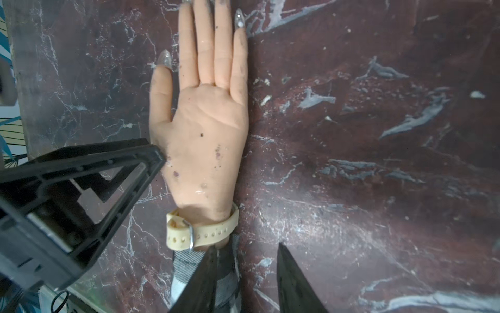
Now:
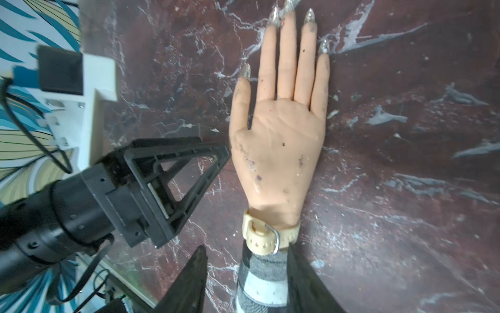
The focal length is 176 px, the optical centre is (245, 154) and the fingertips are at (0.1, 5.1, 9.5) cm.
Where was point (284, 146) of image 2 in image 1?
[202, 136]
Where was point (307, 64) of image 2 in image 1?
[222, 42]
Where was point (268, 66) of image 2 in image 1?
[186, 49]
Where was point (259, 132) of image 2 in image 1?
[177, 124]
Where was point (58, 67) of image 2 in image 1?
out of view
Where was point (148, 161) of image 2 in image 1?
[28, 184]
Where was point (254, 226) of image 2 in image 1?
[175, 224]
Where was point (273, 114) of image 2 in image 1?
[191, 102]
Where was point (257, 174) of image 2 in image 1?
[174, 170]
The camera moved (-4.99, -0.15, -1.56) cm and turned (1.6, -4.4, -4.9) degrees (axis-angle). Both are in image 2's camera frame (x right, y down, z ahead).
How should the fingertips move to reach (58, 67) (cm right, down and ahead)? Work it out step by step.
Same point in image 1: out of view, so can't triangulate
Depth ≈ 12.7 cm
Right of the camera ≈ -13.6 cm
Down from the camera ≈ -5.8 cm
From the fingertips = (right, down, depth) - fingertips = (-13.6, -5.8, 12.7) - (0.1, 5.1, 9.5) = (-13.7, -10.9, 3.2) cm
Would closing now pinch that exact spot? no
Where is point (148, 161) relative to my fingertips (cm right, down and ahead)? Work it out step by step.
Same point in image 1: (28, 184)
Lens distortion: small
Corrected for the turn = (28, 184) rotated by (-1.6, 4.4, 4.9) degrees = (57, 170)
Shift in x = 57 - 148 = -91 px
Pixels from centre = 57 - 245 = -188 px
Depth = (focal length · move right - pixels from centre · move ahead) / shift = (176 · (-4.99) - (-188) · (-1.56)) / (-91) = (-878.24 - 293.28) / (-91) = -1171.52 / (-91) = 12.9 cm
Right of the camera = (x - centre x) · depth / focal length = (148 - 245) · 12.9 / 176 = -7.1 cm
Down from the camera = (y - centre y) · depth / focal length = (161 - 154) · 12.9 / 176 = 0.5 cm
From the fingertips = (right, down, depth) - fingertips = (-7.1, 0.5, 12.9) - (0.1, 5.1, 9.5) = (-7.2, -4.6, 3.4) cm
Would closing now pinch that exact spot? no
